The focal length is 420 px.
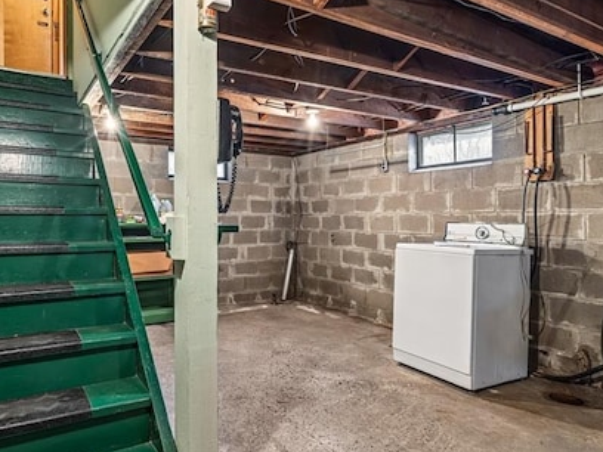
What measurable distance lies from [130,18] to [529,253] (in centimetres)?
313

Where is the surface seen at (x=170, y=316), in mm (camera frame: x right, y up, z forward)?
(-569, -389, 1761)

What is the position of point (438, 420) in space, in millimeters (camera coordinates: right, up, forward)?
(767, -1112, 2562)

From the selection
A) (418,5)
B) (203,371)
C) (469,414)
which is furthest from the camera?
(469,414)

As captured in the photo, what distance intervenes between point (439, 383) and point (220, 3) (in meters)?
2.84

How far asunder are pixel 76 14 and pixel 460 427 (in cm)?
410

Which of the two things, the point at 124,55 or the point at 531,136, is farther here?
the point at 531,136

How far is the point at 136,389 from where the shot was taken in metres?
1.51

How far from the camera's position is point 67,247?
1756 millimetres

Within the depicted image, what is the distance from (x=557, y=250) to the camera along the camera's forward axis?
131 inches

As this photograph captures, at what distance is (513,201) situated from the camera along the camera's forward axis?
11.7ft

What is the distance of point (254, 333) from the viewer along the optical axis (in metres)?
4.22

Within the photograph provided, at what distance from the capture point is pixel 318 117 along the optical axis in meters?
3.98

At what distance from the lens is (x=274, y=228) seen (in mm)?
5753

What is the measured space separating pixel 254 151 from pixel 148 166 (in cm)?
142

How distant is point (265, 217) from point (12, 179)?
12.6 ft

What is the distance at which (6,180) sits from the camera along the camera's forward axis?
1945mm

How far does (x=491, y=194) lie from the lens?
12.2ft

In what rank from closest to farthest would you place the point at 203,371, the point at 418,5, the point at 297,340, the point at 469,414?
the point at 203,371 → the point at 418,5 → the point at 469,414 → the point at 297,340

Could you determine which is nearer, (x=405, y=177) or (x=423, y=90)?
(x=423, y=90)

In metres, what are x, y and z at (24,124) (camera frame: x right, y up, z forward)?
(-1.66, 0.61, 2.30)

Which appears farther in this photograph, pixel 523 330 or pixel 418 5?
pixel 523 330

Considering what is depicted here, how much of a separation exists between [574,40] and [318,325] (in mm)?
3302
